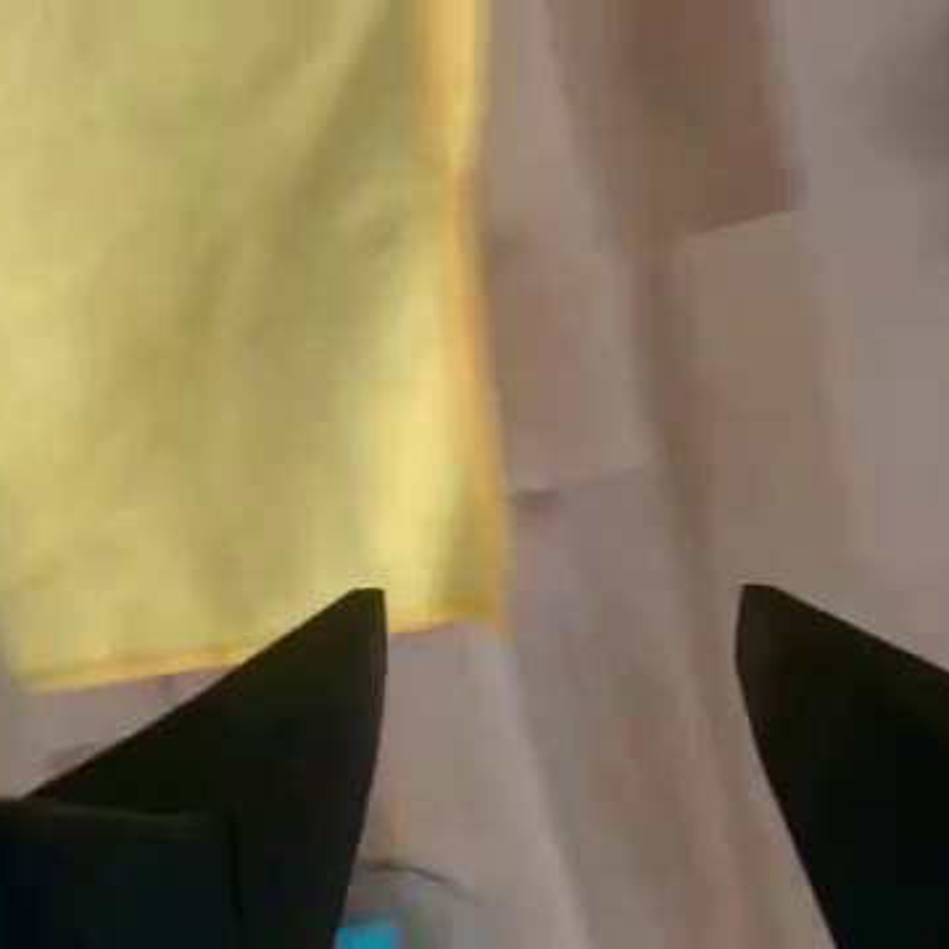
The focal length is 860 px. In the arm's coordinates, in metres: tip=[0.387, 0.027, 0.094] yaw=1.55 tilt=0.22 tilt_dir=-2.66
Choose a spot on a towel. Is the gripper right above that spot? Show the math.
Towel: pixel (159, 315)
Spot straight below the gripper: (581, 486)
Gap right in the picture ≈ -0.100 m
Gap up in the picture ≈ 0.041 m
Picture right, in the arm's axes = (cos(yaw), sin(yaw)) = (cos(1.55), sin(1.55)) = (0.021, 1.000)
Picture up, in the arm's axes = (-sin(yaw), cos(yaw)) = (-1.000, 0.021)
Move = gap right × picture right + gap up × picture up = -0.100 × (0.021, 1.000) + 0.041 × (-1.000, 0.021) = (-0.043, -0.099) m
Target = tip + move = (0.387, 0.027) + (-0.043, -0.099) = (0.344, -0.072) m
Length of the move = √((-0.043)² + (-0.099)²) = 0.108 m
Lined up (within 0.02 m)? 0.108 ≥ 0.02, so no
